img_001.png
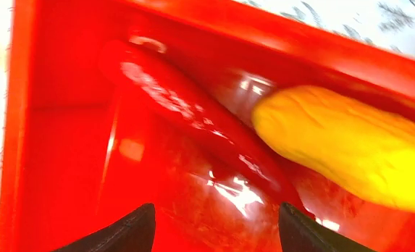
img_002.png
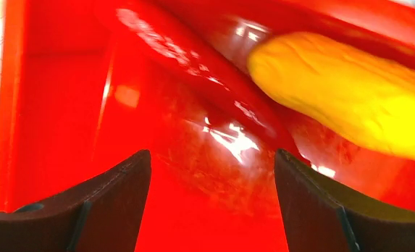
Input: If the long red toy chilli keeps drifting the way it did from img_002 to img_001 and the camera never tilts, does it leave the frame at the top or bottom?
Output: bottom
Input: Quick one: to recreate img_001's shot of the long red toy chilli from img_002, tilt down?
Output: no
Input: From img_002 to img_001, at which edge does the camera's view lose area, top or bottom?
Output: bottom
